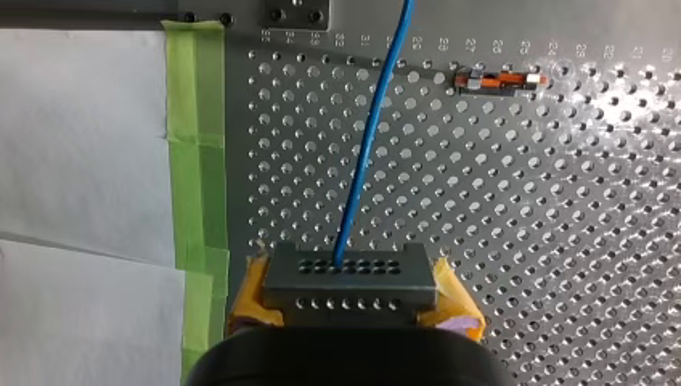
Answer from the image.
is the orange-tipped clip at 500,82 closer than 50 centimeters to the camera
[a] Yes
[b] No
a
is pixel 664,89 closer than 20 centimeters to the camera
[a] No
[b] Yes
a
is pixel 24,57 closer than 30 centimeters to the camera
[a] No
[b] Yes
a
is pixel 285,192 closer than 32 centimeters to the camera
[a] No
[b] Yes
a
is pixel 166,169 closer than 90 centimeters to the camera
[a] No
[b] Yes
b
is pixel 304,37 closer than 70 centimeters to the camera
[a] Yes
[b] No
a
